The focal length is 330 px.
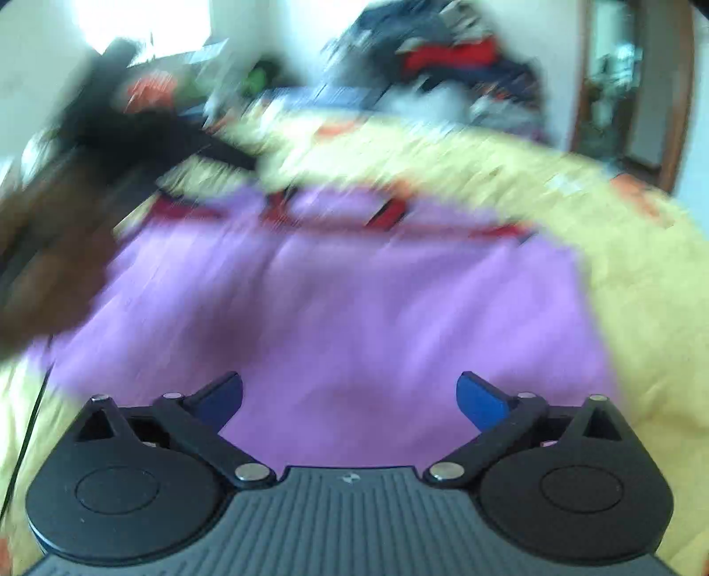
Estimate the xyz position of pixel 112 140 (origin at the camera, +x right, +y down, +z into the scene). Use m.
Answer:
(-0.127, -0.084, 0.129)

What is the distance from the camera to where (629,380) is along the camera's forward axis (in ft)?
0.530

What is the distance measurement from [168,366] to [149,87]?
1.749 metres

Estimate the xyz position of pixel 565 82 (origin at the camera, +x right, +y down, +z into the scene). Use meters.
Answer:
(1.397, -1.395, 1.464)

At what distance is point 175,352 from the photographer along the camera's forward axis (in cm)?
20.9

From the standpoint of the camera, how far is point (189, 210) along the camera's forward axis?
1.190 ft

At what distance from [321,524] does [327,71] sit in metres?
2.170

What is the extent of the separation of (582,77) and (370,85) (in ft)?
4.681

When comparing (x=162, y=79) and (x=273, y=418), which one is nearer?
(x=273, y=418)

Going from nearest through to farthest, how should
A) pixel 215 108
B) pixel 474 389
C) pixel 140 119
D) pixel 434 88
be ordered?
1. pixel 474 389
2. pixel 140 119
3. pixel 215 108
4. pixel 434 88

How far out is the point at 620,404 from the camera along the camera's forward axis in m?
0.151

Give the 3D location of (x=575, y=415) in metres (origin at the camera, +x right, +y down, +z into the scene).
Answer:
(0.060, 0.031, 0.069)

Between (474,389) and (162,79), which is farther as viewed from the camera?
(162,79)

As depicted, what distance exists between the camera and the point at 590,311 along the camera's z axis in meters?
0.210

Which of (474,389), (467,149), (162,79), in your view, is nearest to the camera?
(474,389)

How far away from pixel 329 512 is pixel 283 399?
0.143 m

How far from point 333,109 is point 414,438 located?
96.9 cm

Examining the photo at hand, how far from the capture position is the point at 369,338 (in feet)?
0.685

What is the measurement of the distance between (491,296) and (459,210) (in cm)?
13.6

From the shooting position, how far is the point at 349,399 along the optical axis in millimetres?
182

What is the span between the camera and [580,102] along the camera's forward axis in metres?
1.501

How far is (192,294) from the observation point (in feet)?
0.813

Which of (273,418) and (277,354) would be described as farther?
(277,354)
